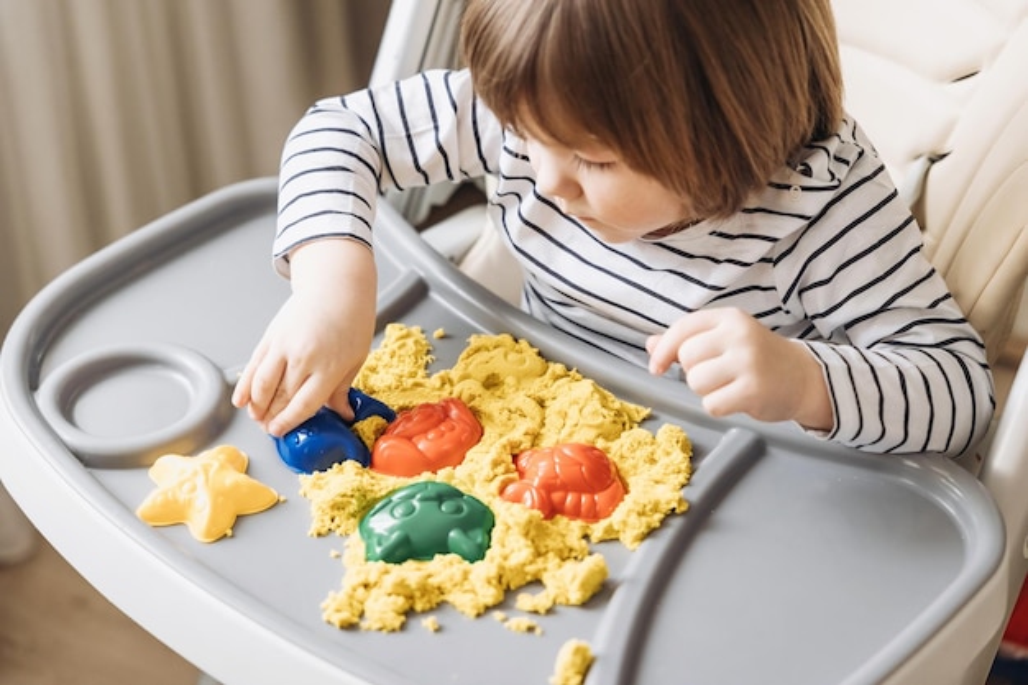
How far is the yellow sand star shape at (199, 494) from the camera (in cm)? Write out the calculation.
Edges: (143, 500), (281, 500)
Physical size ≈ 7.0 cm
Size in pixels = 281 − 143 = 138 px
Focal length ≈ 1300 px
Distance from the camera = focal length × physical size ÷ size in pixels = 1300 × 7.0 ÷ 138 = 65.9 cm
